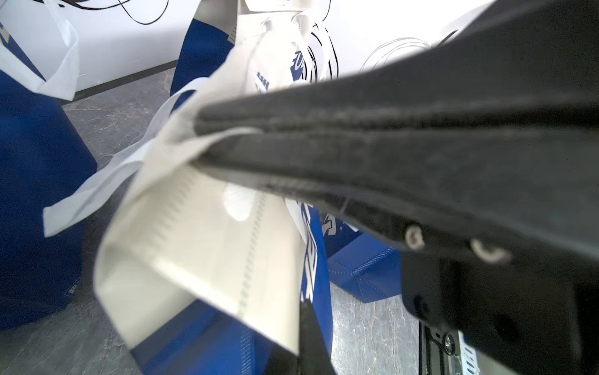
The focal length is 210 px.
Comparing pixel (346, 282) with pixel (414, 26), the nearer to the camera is pixel (346, 282).
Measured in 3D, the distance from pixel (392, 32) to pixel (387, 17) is 1.2 in.
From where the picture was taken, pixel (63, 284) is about 8.4 in away.
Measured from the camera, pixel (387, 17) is 18.1 in away.
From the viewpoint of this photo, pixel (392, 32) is 18.5 in away.
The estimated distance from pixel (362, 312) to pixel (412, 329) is 4.3 in.
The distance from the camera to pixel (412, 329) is 14.9 in.
